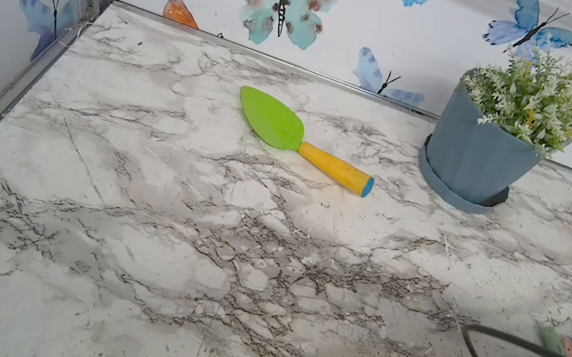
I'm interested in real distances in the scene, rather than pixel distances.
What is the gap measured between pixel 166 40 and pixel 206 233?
0.307m

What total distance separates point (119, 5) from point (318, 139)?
36.4 centimetres

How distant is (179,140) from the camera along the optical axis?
1.490 feet

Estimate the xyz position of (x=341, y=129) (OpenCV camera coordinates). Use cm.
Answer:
(7.9, -6.3, 54.9)

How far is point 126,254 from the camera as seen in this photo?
1.160ft

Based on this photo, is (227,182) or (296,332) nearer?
(296,332)

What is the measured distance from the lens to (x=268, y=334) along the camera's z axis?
34.2 centimetres

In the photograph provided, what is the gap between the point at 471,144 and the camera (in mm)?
458

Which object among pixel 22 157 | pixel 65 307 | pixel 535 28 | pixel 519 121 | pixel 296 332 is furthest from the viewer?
pixel 535 28

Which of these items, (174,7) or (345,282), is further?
(174,7)

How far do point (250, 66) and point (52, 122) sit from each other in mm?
274

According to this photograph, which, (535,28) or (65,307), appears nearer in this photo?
(65,307)

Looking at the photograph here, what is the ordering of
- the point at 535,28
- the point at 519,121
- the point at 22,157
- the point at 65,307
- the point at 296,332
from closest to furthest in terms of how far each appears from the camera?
1. the point at 65,307
2. the point at 296,332
3. the point at 22,157
4. the point at 519,121
5. the point at 535,28

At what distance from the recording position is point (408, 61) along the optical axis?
0.623m

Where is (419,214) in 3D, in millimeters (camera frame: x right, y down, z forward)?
(170, 45, 487)

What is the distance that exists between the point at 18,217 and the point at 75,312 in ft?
0.341

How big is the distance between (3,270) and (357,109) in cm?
46.6

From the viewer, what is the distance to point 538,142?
41.9 centimetres

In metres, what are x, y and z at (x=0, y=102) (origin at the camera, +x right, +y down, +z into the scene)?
(-0.348, -0.086, 0.481)

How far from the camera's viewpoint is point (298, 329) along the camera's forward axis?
1.159ft

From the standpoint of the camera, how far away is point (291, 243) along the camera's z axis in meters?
0.410

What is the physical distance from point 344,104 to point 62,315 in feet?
1.445

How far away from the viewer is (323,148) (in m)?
0.515
